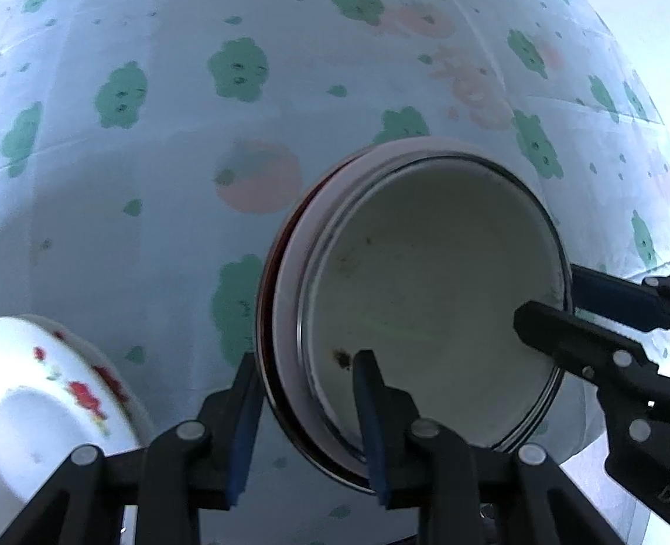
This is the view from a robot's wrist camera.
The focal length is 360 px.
which farther the surface at (24, 171) vs the surface at (458, 38): surface at (458, 38)
range to the surface at (148, 69) (m): 0.215
Distance (the surface at (215, 536), the surface at (24, 171)) (m): 0.292
range the surface at (259, 530) to the surface at (113, 98) (m): 0.315
range to the surface at (351, 436) (m): 0.104
